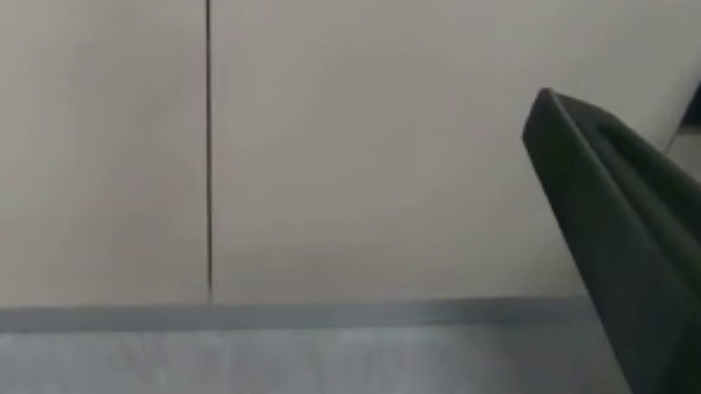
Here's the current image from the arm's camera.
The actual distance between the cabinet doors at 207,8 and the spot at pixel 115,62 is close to 8 centimeters.
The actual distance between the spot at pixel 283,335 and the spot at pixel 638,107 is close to 42 centimeters.
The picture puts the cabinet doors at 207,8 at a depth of 53 centimeters.
